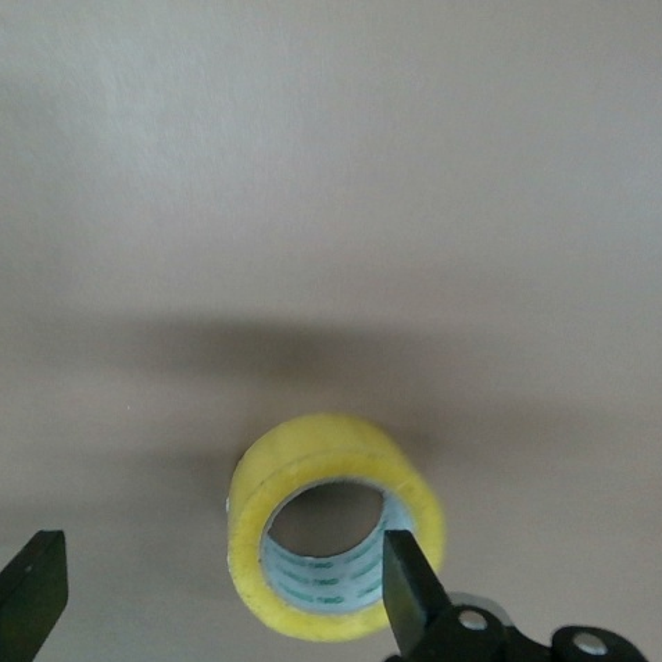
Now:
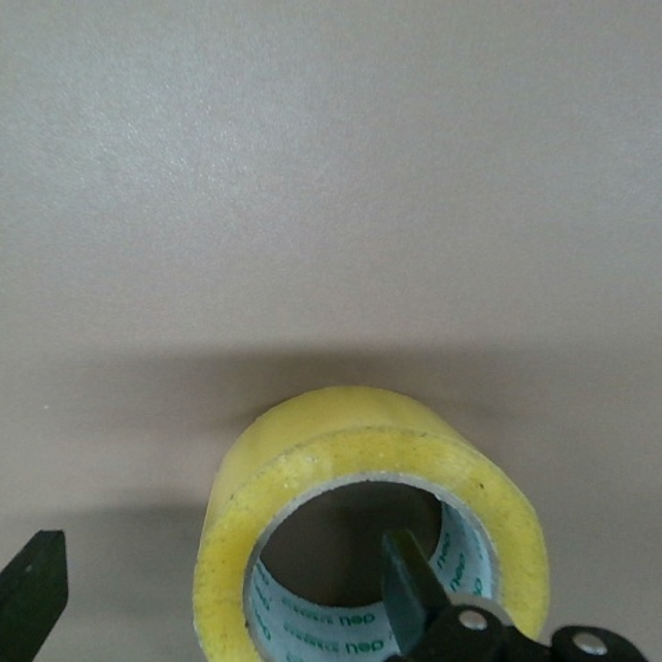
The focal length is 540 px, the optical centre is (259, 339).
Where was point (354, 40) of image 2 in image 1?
[366, 193]
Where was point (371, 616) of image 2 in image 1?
[330, 564]
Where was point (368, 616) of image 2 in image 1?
[328, 564]
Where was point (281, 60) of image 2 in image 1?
[317, 200]
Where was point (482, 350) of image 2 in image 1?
[422, 398]
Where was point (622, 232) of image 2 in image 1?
[519, 333]
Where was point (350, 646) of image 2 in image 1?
[316, 580]
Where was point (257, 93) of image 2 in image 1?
[299, 219]
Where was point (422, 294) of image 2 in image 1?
[389, 359]
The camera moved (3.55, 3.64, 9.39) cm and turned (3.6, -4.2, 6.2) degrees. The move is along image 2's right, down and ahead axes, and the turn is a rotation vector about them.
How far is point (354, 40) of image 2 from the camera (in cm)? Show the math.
Match in image 1: (366, 193)
Lens distortion: small
With the camera's turn undone = (366, 193) rotated by (-3.6, 4.2, -6.2) degrees = (391, 214)
Parallax in y = 214 - 40 = 174 px
Pixels from centre = 214 - 339 = -125 px
Depth = (focal length × move down - pixels from centre × move ahead) / parallax = (540 × 3.64 - (-125) × 9.39) / 174 = (1965.6 - (-1173.75)) / 174 = 3139.35 / 174 = 18.0 cm
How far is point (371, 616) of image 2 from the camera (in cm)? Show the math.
Match in image 1: (330, 564)
Lens distortion: small
With the camera's turn undone = (330, 564) rotated by (-3.6, 4.2, -6.2) degrees = (400, 597)
Parallax in x = 400 - 371 = 29 px
Pixels from centre = 400 - 259 = 141 px
Depth = (focal length × move right - pixels from centre × move ahead) / parallax = (540 × 3.55 - 141 × 9.39) / 29 = (1917 - 1323.99) / 29 = 593.01 / 29 = 20.4 cm
